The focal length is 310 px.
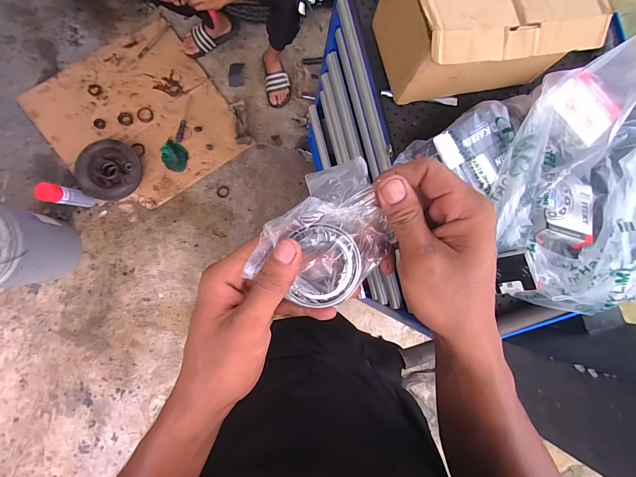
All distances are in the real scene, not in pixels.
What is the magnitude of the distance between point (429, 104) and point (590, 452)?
1.082m

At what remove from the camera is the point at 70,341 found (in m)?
1.265

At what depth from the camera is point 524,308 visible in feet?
1.608

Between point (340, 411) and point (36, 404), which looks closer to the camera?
point (340, 411)

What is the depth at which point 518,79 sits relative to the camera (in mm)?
500

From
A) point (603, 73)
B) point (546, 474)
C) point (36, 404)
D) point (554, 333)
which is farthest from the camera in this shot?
point (36, 404)

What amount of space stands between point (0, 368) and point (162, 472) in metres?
1.550

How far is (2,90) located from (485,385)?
74.23 inches

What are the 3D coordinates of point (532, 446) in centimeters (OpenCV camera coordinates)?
(19.6, 18.9, 28.3)

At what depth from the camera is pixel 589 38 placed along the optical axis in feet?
1.277

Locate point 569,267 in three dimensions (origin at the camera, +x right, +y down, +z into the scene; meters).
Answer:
(0.387, 0.045, 0.480)

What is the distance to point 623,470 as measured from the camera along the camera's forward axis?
2.593ft

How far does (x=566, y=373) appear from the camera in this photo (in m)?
0.899

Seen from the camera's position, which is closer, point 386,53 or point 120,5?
point 386,53

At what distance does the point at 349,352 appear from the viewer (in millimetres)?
465

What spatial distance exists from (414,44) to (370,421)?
44.5 centimetres

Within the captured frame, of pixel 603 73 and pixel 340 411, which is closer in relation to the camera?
pixel 340 411

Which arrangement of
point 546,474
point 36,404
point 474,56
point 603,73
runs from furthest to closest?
point 36,404 > point 603,73 > point 474,56 > point 546,474

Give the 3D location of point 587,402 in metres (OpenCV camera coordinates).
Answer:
(0.732, 0.447, 0.847)

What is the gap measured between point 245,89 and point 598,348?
1.623 meters

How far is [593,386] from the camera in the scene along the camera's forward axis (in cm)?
82.0

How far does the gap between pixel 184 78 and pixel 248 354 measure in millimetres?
1519

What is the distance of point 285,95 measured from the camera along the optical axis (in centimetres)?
140.9
